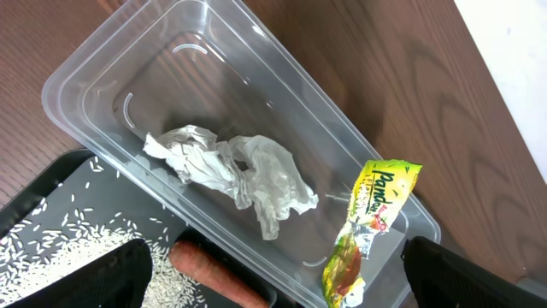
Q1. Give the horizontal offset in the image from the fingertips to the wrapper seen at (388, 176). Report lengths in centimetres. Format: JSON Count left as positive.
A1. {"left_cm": -9.4}

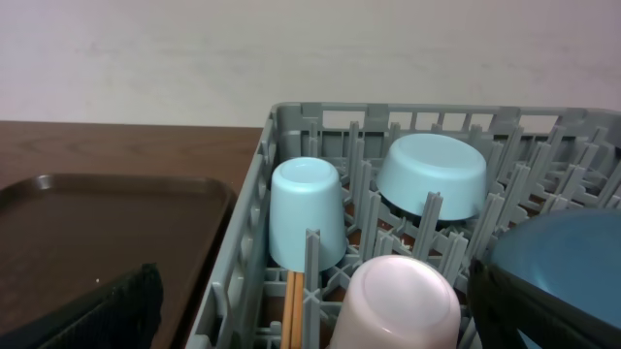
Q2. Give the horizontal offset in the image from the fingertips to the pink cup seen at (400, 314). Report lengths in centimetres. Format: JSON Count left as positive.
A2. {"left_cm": -4.4}

